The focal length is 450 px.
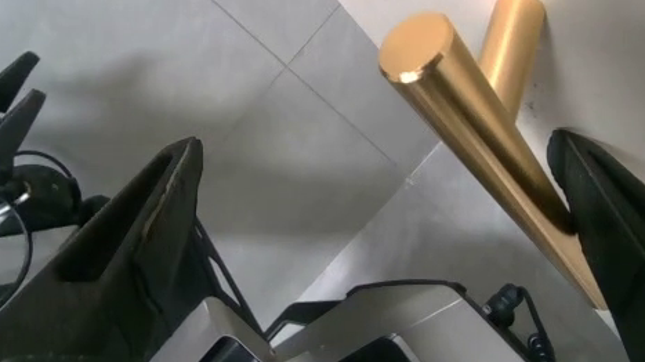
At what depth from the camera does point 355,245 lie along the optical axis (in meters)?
1.001

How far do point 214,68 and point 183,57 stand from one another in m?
0.045

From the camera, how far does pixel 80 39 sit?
1.794ft

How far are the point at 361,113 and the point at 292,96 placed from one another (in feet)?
0.451

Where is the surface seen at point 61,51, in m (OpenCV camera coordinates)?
(-0.316, -0.158, 0.550)

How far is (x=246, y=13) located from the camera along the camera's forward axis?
0.597 m

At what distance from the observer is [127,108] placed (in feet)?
2.048

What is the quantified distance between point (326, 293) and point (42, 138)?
2.086 feet

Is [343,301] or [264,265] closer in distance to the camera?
[343,301]

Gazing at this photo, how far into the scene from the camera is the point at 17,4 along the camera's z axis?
0.507 metres

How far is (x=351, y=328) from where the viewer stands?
69.3cm

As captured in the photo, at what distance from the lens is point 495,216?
2.615ft

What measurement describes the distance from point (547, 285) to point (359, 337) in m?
0.307

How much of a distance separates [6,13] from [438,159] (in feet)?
2.396

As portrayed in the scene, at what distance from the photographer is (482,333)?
2.030 ft

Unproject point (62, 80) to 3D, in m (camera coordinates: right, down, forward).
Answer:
(-0.326, -0.127, 0.572)

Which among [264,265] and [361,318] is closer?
[361,318]

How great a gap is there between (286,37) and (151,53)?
0.184 metres

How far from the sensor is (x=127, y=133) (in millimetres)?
649

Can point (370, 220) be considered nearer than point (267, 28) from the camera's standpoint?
No

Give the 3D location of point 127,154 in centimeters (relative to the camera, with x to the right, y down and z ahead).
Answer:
(-28.5, -4.1, 67.1)
